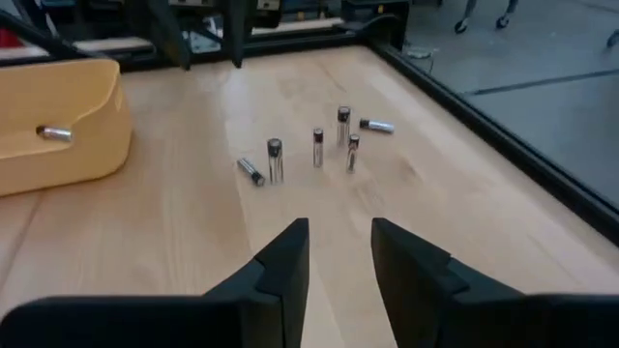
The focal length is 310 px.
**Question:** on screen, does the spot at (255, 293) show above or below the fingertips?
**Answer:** below

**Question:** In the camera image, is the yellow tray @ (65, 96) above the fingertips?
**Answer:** yes

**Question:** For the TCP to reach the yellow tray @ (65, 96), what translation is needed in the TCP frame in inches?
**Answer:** left 12.1in; up 0.5in; forward 11.2in

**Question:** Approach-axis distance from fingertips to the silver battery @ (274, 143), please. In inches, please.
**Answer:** 7.4in

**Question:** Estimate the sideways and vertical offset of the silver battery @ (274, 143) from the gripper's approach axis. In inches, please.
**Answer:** left 1.8in; down 0.8in

